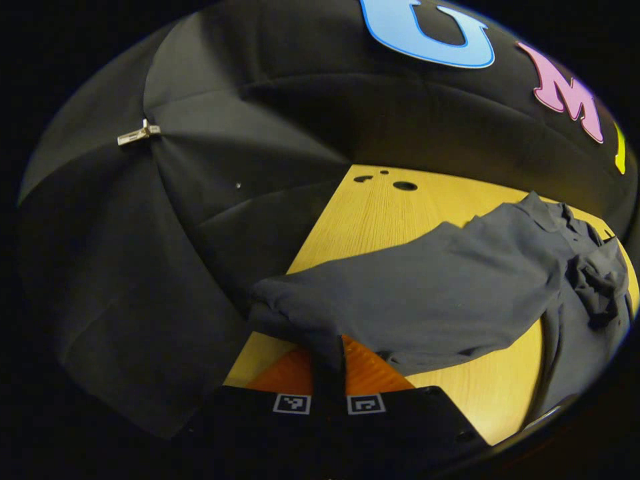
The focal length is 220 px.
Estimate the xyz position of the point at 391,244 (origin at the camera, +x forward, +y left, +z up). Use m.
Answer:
(0.279, -0.097, -0.006)

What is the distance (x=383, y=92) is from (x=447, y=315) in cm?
44.8

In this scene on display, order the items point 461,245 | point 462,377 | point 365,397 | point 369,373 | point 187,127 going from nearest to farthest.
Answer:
point 365,397 → point 369,373 → point 462,377 → point 461,245 → point 187,127

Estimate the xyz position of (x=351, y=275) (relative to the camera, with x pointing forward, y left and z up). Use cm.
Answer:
(21.5, -3.3, -4.2)

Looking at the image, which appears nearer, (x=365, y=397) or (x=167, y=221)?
(x=365, y=397)

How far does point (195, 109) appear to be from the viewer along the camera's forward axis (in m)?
0.317

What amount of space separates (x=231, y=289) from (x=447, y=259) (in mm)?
528

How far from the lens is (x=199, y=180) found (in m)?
0.396

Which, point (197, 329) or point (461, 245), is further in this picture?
point (197, 329)

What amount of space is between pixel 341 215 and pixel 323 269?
16.1 centimetres

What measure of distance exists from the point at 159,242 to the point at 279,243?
0.305 metres

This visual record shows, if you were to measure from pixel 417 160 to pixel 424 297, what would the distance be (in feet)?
1.356

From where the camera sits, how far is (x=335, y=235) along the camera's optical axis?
1.019 ft

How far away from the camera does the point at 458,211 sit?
33.0 cm

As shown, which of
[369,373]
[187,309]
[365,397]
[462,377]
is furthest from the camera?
[187,309]

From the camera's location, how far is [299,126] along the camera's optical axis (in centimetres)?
42.8

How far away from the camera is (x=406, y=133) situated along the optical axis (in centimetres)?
39.0

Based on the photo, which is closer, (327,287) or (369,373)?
(369,373)

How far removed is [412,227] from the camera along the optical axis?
307 millimetres

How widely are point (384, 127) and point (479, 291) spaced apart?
40.8 cm

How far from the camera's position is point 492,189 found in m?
0.395

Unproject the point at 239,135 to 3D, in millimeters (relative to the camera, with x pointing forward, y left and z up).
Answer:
(395, 181, 263)

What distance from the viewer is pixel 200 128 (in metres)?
0.345
